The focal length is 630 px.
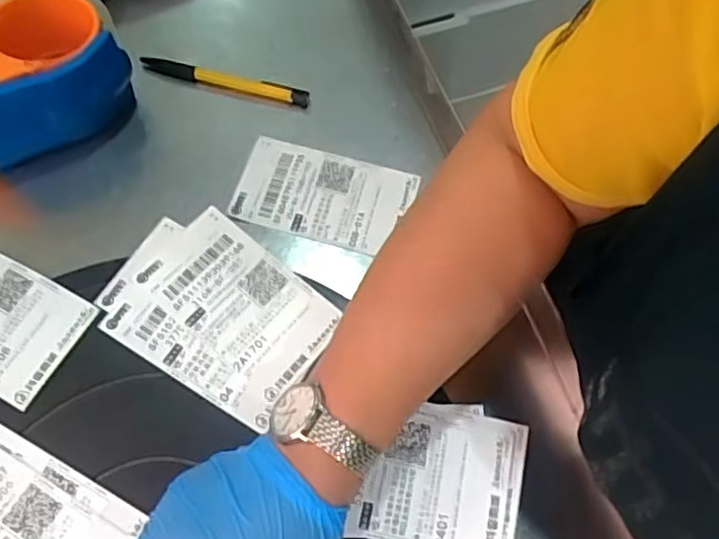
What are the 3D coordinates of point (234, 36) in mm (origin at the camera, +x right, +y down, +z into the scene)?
(-108, -201, 545)

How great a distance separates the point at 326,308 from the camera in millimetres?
422

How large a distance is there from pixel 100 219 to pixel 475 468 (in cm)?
34.2

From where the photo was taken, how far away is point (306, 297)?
16.66 inches

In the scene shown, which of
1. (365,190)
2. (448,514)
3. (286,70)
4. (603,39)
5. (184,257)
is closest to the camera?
(603,39)

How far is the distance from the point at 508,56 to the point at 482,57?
66 millimetres

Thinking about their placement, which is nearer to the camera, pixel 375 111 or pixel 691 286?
pixel 691 286

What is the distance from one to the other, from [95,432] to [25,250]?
0.613ft

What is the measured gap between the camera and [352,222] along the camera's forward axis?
472 millimetres

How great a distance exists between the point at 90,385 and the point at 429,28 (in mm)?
940

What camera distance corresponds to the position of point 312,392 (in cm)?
31.0

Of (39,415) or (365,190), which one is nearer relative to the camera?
(39,415)

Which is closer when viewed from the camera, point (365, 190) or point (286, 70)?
point (365, 190)

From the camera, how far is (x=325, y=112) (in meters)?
0.52

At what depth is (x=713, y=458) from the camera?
8.27 inches

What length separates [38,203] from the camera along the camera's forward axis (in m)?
0.49

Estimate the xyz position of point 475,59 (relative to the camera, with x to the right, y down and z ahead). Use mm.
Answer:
(225, -408, 1232)

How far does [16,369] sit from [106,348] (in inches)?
2.21

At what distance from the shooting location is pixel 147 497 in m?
0.37

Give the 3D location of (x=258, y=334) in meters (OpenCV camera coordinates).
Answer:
(-0.066, 0.042, 0.412)

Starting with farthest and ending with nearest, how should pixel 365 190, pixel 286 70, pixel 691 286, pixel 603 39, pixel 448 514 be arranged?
pixel 286 70, pixel 365 190, pixel 448 514, pixel 603 39, pixel 691 286

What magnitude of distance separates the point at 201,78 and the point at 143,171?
95mm

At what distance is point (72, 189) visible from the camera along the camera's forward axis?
49.7cm
